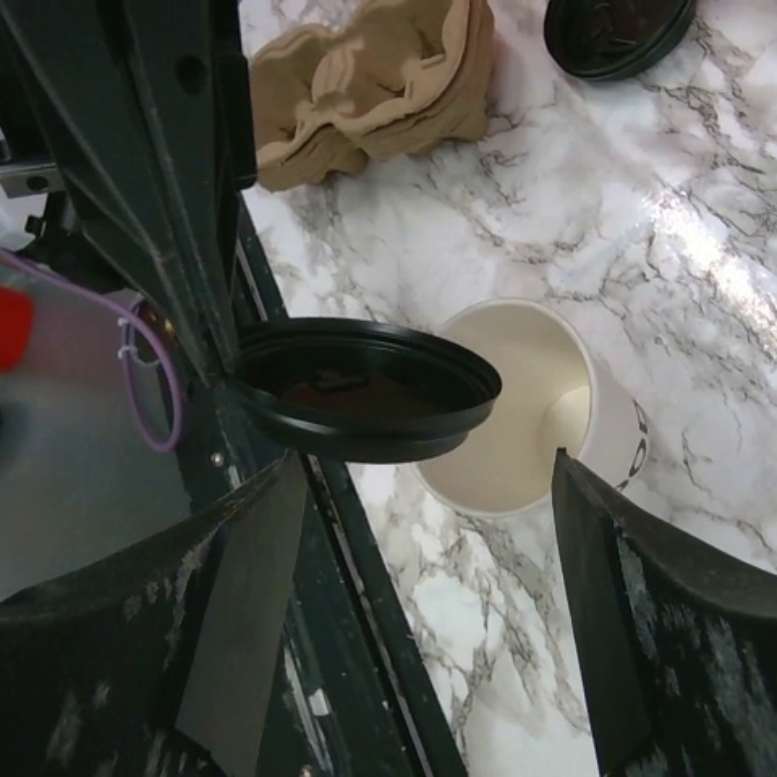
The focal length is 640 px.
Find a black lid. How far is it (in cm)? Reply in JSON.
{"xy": [598, 39], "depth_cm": 37.9}
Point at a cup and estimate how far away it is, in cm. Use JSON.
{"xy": [562, 400], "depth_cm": 34.5}
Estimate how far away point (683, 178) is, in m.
0.343
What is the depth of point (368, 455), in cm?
16.8
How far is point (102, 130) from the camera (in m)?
0.157
